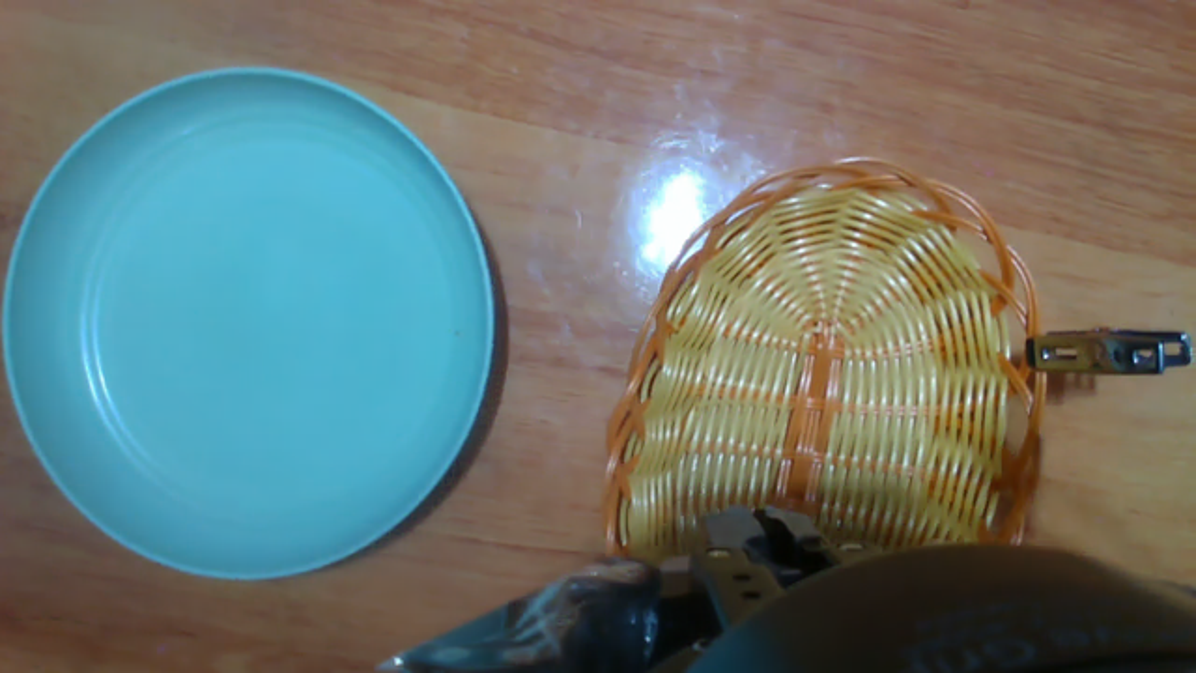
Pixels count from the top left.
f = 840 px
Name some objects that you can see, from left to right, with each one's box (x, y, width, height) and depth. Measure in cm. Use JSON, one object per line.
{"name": "light blue plate", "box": [4, 69, 491, 511], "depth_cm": 35.6}
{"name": "yellow wicker basket", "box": [605, 159, 440, 400], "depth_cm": 33.2}

